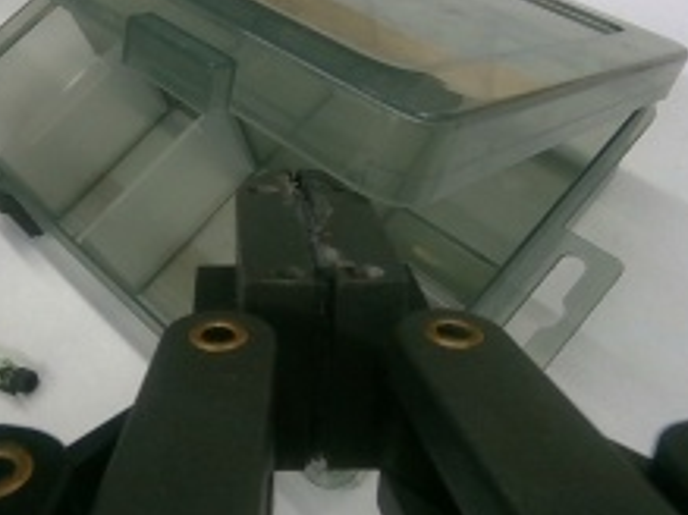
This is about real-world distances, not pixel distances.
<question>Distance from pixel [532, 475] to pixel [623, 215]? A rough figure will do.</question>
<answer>17 centimeters</answer>
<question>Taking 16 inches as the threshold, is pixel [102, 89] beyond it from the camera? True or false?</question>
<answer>false</answer>
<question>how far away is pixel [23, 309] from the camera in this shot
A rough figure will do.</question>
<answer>23 centimeters</answer>
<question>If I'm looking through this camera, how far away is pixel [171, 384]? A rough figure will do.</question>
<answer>7 centimeters</answer>
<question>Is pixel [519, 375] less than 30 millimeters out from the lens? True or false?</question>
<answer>false</answer>
